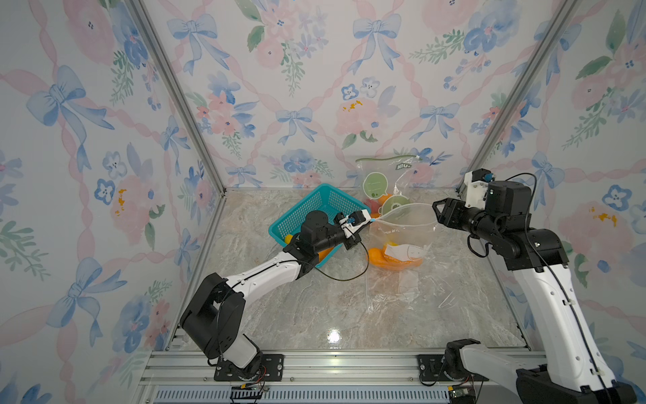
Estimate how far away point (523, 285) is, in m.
0.44
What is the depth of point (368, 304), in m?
0.88
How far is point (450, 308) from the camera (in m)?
0.88
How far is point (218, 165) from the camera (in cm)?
116.1
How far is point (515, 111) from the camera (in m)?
0.92
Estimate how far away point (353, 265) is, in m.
0.98
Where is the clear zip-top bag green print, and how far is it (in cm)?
(379, 177), 97.5 cm
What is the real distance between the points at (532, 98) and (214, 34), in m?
1.05
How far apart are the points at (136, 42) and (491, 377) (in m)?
1.26
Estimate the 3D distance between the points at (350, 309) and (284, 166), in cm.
68.7
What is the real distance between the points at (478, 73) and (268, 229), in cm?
91.9
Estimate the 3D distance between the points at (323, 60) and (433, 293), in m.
0.89
